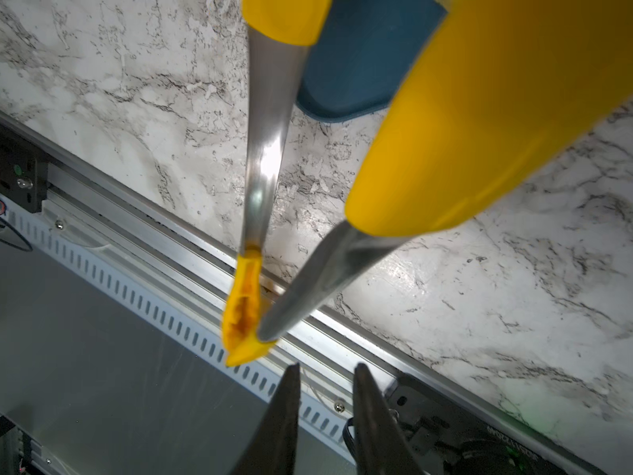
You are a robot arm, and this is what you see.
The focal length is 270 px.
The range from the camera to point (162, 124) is 23.9 cm.
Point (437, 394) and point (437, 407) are 1.0 cm apart.
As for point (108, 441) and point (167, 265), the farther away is point (108, 441).
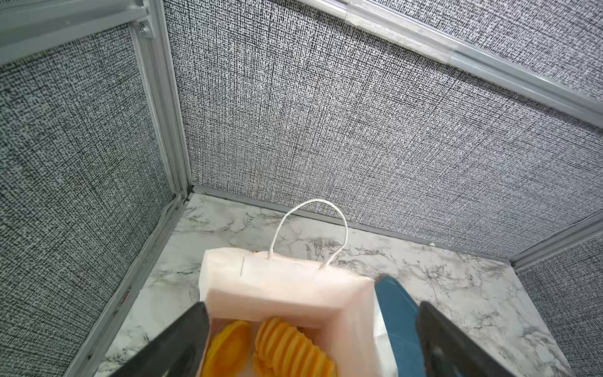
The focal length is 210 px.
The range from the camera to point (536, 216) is 63.5 cm.
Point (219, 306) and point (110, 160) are 29.5 cm apart.
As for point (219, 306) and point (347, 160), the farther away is point (347, 160).
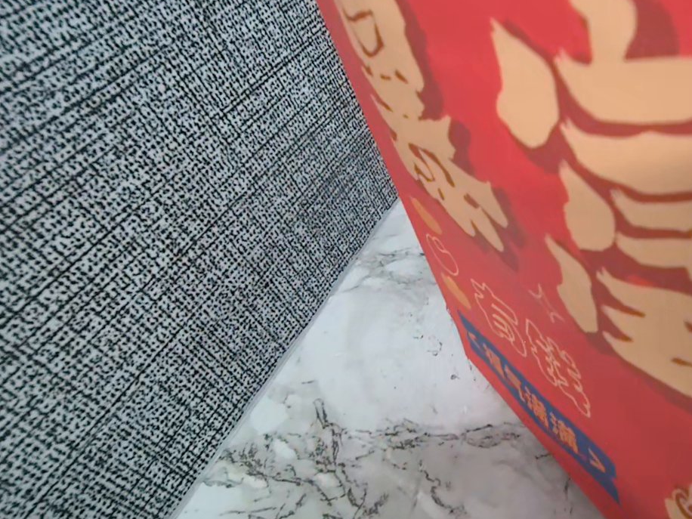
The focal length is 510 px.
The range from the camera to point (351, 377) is 28.2 cm.
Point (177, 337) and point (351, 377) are 12.5 cm apart.
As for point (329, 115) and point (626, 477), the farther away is point (329, 115).
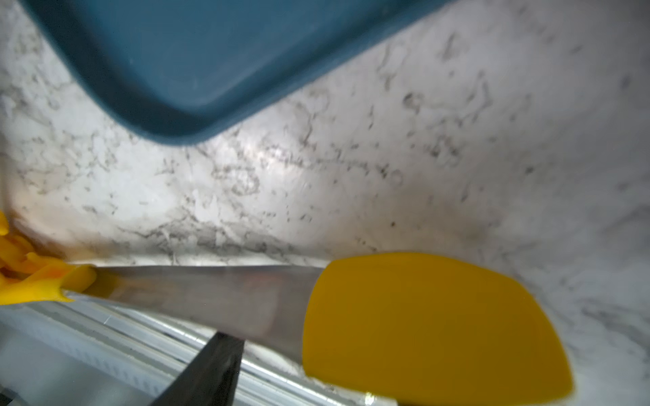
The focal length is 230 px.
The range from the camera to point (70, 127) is 10.0 cm.
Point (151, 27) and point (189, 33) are 1.3 cm apart.
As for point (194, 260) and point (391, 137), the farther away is point (194, 260).
